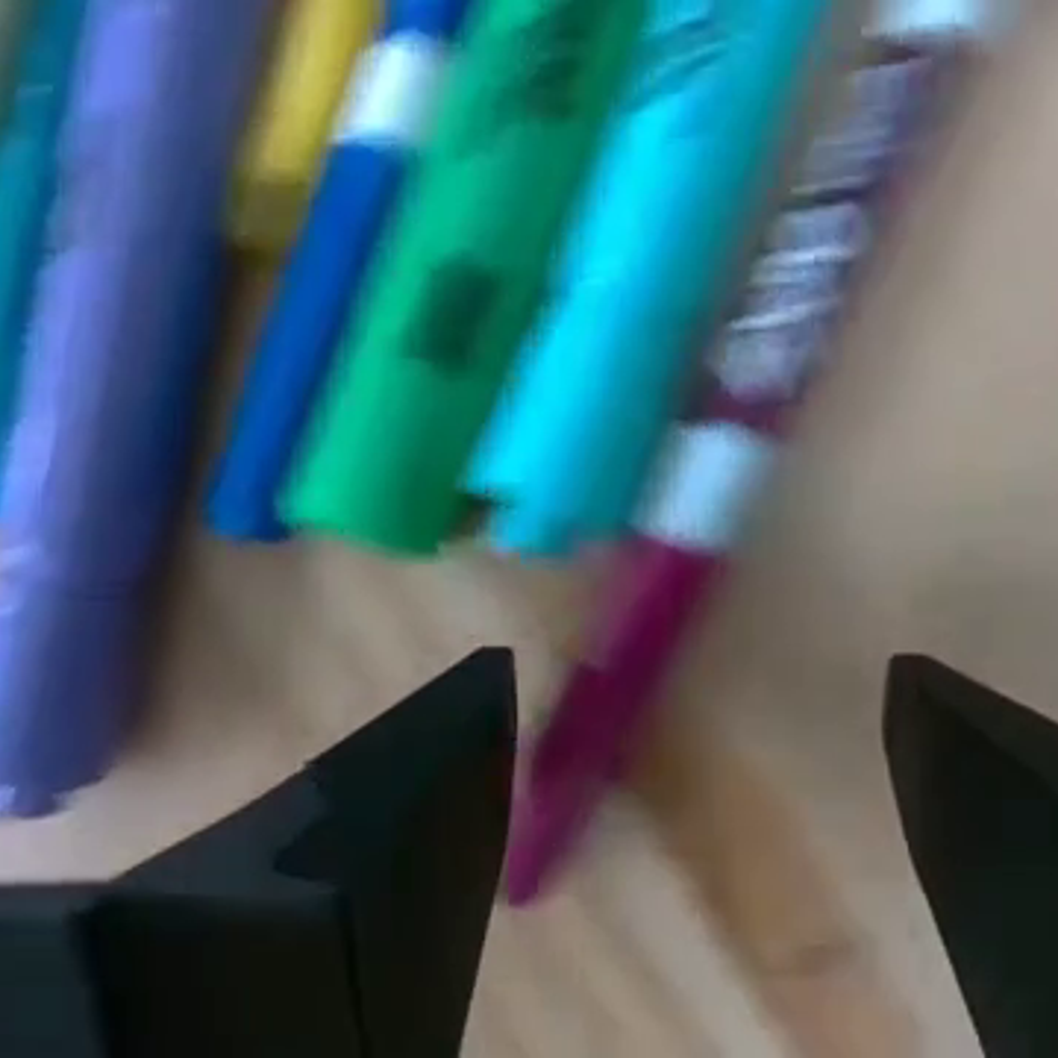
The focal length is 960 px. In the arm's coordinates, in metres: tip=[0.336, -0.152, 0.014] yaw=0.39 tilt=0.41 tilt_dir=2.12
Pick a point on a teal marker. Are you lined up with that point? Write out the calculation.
Teal marker: at (700, 119)
Where the gripper would land: (718, 693)
Offset right in the picture ~ -0.002 m
Offset up in the picture ~ 0.064 m
Picture right, in the arm's axes = (cos(yaw), sin(yaw)) = (cos(0.39), sin(0.39)) = (0.925, 0.380)
Picture up, in the arm's axes = (-sin(yaw), cos(yaw)) = (-0.380, 0.925)
Move = offset right * picture right + offset up * picture up = -0.002 * (0.925, 0.380) + 0.064 * (-0.380, 0.925) = (-0.026, 0.058) m
New position = tip + move = (0.336, -0.152) + (-0.026, 0.058) = (0.310, -0.094) m
Length of the move = sqrt((-0.026)**2 + 0.058**2) = 0.064 m
Lined up (within 0.02 m)? 0.064 >= 0.02, so no
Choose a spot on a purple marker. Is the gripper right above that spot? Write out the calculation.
Purple marker: at (119, 339)
Where the gripper would land: (718, 693)
Offset right in the picture ~ -0.067 m
Offset up in the picture ~ 0.040 m
Picture right, in the arm's axes = (cos(yaw), sin(yaw)) = (cos(0.39), sin(0.39)) = (0.925, 0.380)
Picture up, in the arm's axes = (-sin(yaw), cos(yaw)) = (-0.380, 0.925)
Move = offset right * picture right + offset up * picture up = -0.067 * (0.925, 0.380) + 0.040 * (-0.380, 0.925) = (-0.077, 0.012) m
New position = tip + move = (0.336, -0.152) + (-0.077, 0.012) = (0.259, -0.140) m
Length of the move = sqrt((-0.077)**2 + 0.012**2) = 0.078 m
Lined up (within 0.02 m)? 0.078 >= 0.02, so no
